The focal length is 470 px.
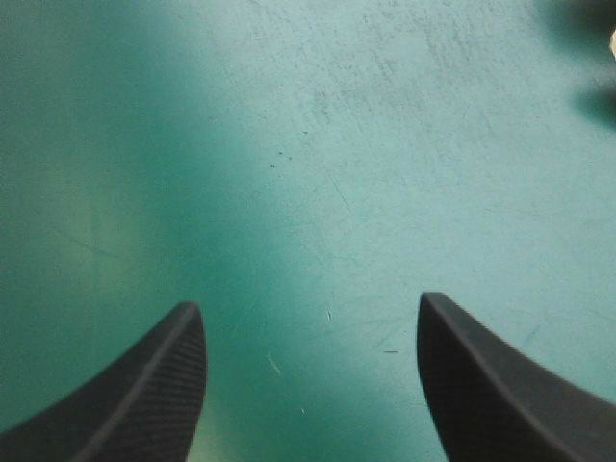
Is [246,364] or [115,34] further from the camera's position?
[115,34]

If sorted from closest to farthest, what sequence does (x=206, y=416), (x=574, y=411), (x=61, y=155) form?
(x=574, y=411) < (x=206, y=416) < (x=61, y=155)

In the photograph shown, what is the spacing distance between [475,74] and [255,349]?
0.30 metres

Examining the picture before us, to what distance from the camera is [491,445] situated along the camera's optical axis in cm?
7.8

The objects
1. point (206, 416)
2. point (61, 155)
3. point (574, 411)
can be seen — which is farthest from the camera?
point (61, 155)

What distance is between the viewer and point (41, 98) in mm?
478

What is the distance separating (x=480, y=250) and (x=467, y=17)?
0.754 ft

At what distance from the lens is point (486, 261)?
0.36 m

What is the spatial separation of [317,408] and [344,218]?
145mm

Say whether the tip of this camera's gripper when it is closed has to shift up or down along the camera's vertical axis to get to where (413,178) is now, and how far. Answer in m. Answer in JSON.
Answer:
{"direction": "up", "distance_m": 0.056}

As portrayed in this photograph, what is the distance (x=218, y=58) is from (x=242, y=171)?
0.13 m

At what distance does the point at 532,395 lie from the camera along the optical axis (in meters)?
0.07

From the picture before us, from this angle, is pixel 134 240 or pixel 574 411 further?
pixel 134 240

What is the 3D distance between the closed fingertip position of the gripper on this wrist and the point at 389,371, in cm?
24.7

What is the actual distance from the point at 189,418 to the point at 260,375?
0.853 feet

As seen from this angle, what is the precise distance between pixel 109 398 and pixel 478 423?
6.2cm

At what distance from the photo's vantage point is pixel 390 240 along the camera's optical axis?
380mm

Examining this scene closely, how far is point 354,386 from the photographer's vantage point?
13.49 inches

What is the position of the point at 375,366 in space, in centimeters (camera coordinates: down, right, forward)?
(11.5, 5.2, 34.6)

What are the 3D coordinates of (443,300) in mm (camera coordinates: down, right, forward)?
(22, 32, 111)

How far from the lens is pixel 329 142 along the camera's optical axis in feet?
1.38

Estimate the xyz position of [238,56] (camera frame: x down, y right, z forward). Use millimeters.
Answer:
(-149, -65, 469)

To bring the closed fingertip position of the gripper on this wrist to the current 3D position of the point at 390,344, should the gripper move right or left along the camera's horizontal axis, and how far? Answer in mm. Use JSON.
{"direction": "right", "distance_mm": 62}

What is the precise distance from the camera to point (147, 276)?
0.39 meters

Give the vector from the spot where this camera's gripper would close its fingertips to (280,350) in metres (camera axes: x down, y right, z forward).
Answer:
(0.076, -0.019, 0.238)

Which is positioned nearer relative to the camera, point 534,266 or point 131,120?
point 534,266

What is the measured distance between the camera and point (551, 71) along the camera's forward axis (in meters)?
0.42
